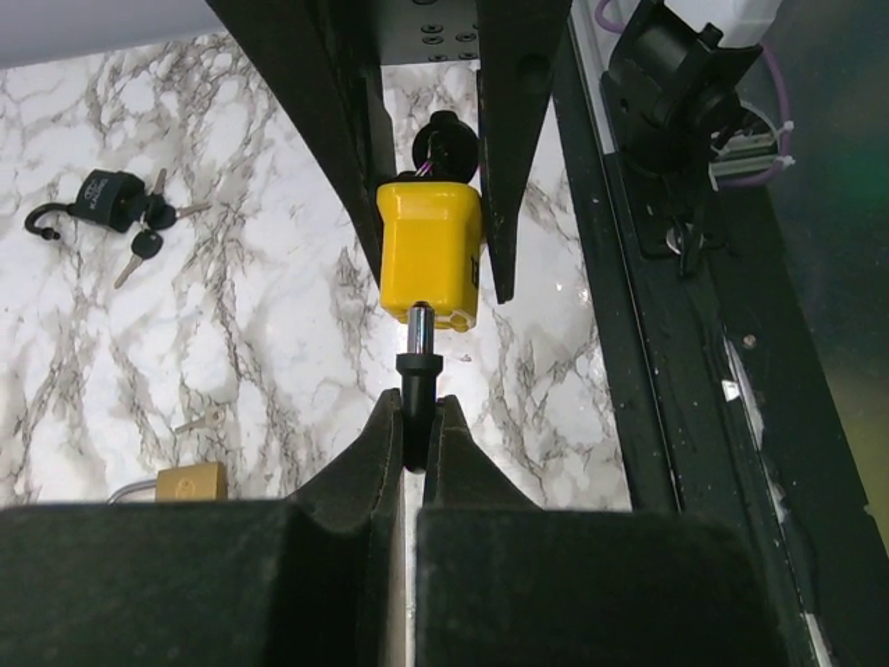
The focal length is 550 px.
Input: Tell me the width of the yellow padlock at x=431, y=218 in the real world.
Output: 2.7 centimetres
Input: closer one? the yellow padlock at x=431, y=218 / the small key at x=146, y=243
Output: the yellow padlock
